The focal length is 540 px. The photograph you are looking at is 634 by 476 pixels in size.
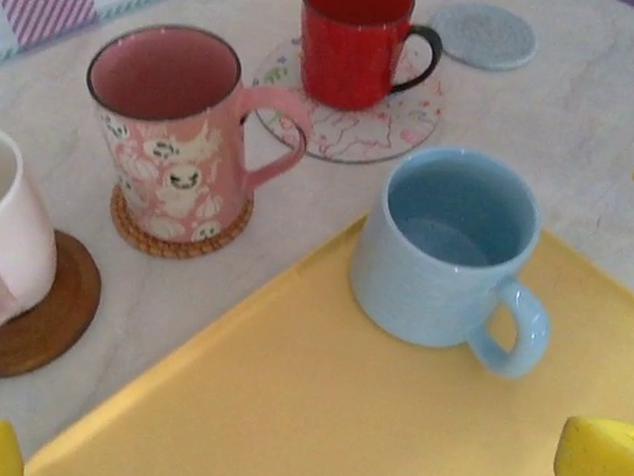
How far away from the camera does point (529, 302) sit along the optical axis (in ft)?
0.934

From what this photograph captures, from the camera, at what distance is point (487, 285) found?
0.293 m

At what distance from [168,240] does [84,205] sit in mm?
84

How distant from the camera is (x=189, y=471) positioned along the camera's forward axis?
0.954 feet

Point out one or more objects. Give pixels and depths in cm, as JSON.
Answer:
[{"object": "patterned coaster", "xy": [372, 127], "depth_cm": 46.5}, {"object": "red cup", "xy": [358, 36], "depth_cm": 40.8}, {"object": "empty grey coaster", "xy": [481, 36], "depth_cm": 55.2}, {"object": "pink patterned cup", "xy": [175, 134], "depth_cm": 28.7}, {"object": "blue cup", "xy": [450, 248], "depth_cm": 38.7}, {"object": "brown coaster", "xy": [30, 324], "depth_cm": 32.6}]

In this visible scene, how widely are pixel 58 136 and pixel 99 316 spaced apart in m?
0.180

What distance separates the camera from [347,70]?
43.6 cm

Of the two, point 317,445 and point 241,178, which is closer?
point 317,445

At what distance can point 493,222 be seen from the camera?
1.160ft

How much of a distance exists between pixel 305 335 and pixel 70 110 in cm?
29.1

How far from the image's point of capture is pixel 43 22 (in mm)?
518

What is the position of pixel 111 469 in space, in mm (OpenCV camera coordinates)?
(-114, 128, 287)

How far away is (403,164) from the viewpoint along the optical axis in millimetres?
325

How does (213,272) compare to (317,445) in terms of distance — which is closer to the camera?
(317,445)

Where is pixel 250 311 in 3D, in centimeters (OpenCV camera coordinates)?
(-4.4, 4.8, 35.0)

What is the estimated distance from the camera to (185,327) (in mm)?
344

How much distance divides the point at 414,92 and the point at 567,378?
0.277 m

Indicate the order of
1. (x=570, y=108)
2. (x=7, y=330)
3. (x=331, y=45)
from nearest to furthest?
(x=7, y=330)
(x=331, y=45)
(x=570, y=108)
